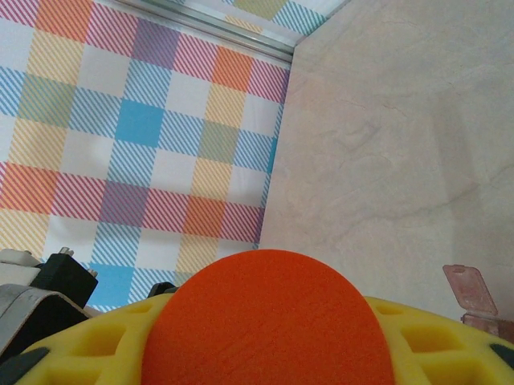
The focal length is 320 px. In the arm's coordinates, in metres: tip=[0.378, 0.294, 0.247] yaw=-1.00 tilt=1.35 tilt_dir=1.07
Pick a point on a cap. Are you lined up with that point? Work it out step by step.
Cap: pixel (270, 324)
Going straight down, the gripper lands: right of the image
Gap right in the image ≈ 0.023 m (measured in the arm's xy plane; from this camera angle, the point appears left of the landing spot)
Gap up in the image ≈ -0.008 m
Image right, in the arm's axes = (cos(yaw), sin(yaw)) = (cos(-1.00), sin(-1.00)) = (0.540, -0.841)
Image up, in the arm's axes = (-sin(yaw), cos(yaw)) = (0.841, 0.540)
Move = gap right * image right + gap up * image up = 0.023 * (0.540, -0.841) + (-0.008) * (0.841, 0.540) = (0.006, -0.024) m
Target = tip + move = (0.378, 0.294) + (0.006, -0.024) = (0.384, 0.270) m
Length of the move = sqrt(0.006^2 + (-0.024)^2) = 0.025 m
Lined up (within 0.02 m)? 0.025 >= 0.02, so no
